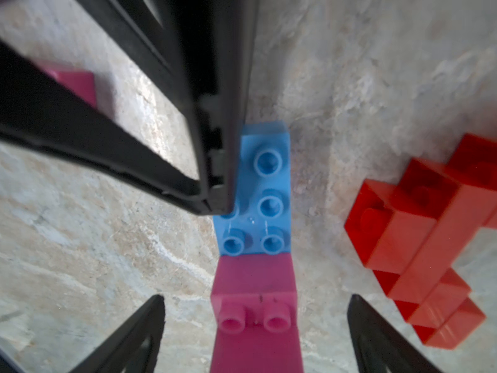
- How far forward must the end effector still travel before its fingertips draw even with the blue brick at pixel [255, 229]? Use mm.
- 7 mm
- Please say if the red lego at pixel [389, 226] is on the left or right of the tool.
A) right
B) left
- A
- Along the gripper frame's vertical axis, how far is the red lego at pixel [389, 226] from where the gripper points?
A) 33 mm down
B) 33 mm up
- B
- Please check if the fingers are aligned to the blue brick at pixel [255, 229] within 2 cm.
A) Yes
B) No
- B
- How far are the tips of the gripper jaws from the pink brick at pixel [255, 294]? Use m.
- 0.023 m
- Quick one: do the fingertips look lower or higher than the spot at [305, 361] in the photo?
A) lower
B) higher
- B
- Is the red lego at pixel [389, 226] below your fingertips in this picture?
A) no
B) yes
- A
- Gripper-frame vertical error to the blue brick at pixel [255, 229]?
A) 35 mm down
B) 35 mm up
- B
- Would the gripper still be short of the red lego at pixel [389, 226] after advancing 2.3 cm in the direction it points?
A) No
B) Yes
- A
